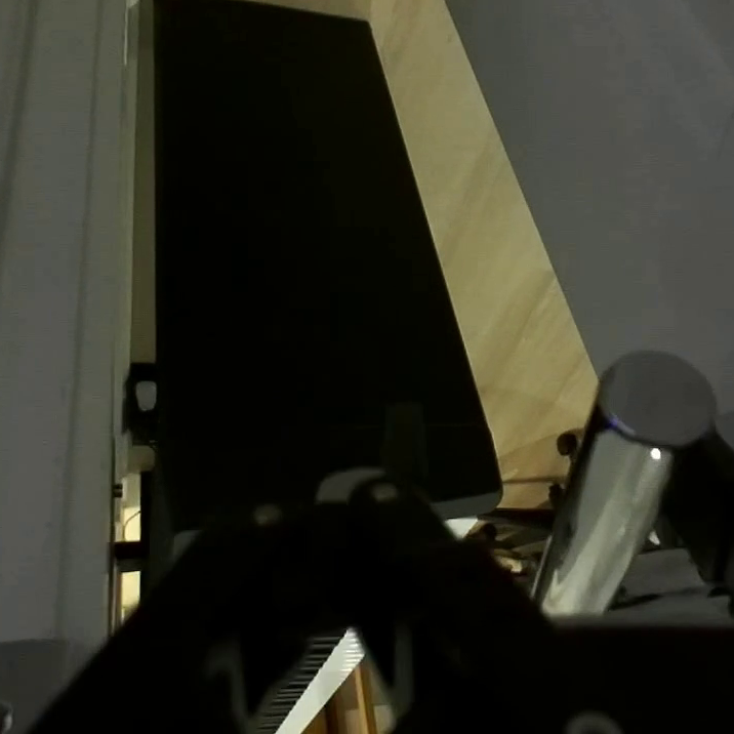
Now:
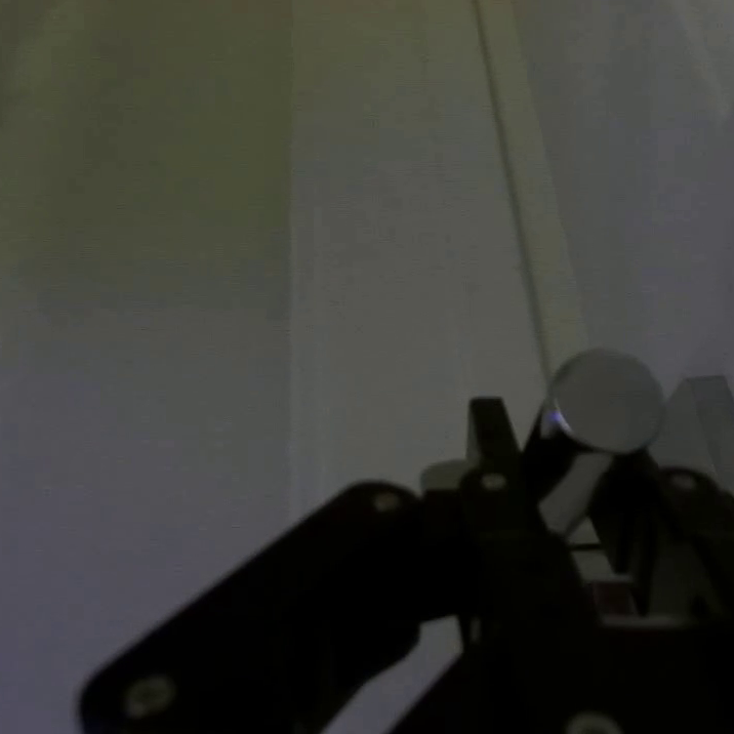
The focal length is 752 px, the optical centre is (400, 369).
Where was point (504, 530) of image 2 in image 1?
on the gripper
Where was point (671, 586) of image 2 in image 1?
on the gripper
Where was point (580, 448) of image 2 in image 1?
on the gripper
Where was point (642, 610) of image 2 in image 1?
on the gripper
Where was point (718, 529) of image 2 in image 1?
on the gripper
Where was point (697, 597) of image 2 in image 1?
on the gripper
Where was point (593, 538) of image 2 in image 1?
on the gripper
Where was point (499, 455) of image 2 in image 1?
on the gripper
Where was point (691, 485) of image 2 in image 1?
on the gripper
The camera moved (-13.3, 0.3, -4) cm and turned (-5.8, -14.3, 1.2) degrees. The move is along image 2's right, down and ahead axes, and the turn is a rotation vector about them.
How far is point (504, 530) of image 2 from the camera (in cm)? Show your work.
Match in image 1: it moves with the camera, so can't triangulate
Estimated depth ≈ 10.9 cm
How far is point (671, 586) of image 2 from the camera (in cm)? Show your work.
Match in image 1: it moves with the camera, so can't triangulate
Estimated depth ≈ 10.8 cm
